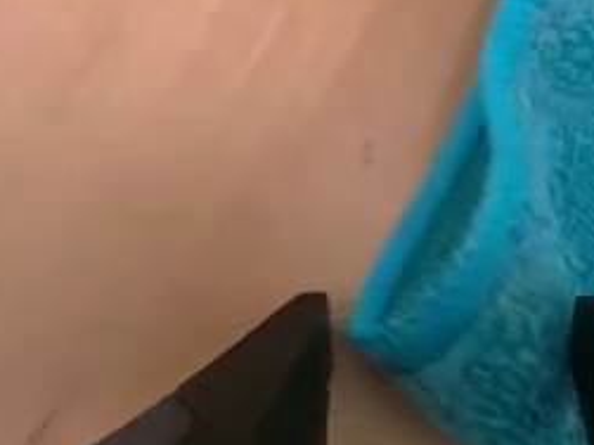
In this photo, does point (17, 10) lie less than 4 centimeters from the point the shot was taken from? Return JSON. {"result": false}
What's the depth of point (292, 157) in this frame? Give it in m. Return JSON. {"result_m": 0.110}
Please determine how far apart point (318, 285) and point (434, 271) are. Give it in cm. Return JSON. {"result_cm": 1.7}
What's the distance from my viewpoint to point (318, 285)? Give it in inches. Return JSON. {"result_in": 4.3}
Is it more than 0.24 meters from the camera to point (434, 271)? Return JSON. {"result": false}
